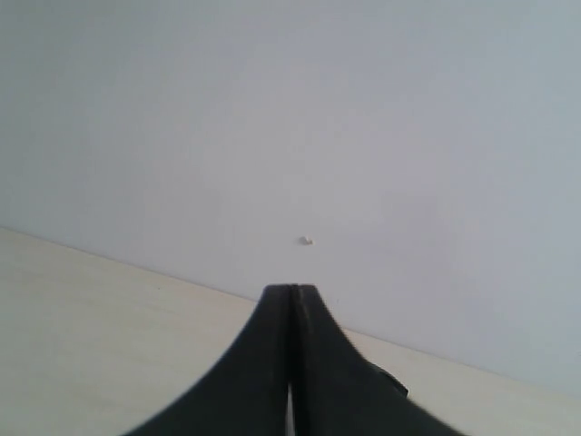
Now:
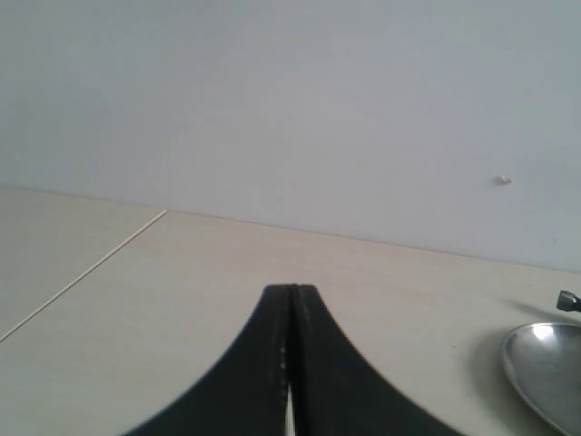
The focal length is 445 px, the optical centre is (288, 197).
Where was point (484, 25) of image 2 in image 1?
[312, 106]
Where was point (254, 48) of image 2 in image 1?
[94, 60]
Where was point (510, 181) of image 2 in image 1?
[312, 242]
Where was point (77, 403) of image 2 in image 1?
out of view
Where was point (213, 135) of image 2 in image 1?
[25, 137]
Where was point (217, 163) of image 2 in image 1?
[22, 169]
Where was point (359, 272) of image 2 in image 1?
[160, 310]
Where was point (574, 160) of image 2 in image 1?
[361, 234]
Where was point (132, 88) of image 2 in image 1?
out of view
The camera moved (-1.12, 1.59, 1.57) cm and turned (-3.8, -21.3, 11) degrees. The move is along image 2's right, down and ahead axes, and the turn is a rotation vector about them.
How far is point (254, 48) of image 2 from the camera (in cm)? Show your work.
In image 1: (94, 60)
Lens distortion: small
With the camera's turn undone = (94, 60) rotated by (3.8, 21.3, -11) degrees = (245, 63)
Disparity in y = 63 - 48 = 15 px
Pixels from centre = 63 - 197 = -134 px
Depth = (focal length × move down - pixels from centre × move ahead) / disparity = (445 × 1.59 - (-134) × 1.57) / 15 = (707.55 - (-210.38)) / 15 = 917.93 / 15 = 61.2 cm
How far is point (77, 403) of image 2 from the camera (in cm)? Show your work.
In image 1: out of view, so can't triangulate
Estimated depth ≈ 37.2 cm
